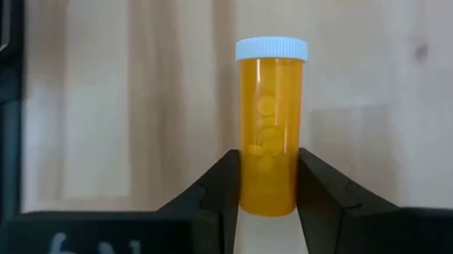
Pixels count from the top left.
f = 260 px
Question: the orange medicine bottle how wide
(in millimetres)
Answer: 21 mm.

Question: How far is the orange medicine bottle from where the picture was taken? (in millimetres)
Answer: 89 mm.

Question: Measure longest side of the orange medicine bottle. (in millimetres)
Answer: 56 mm.

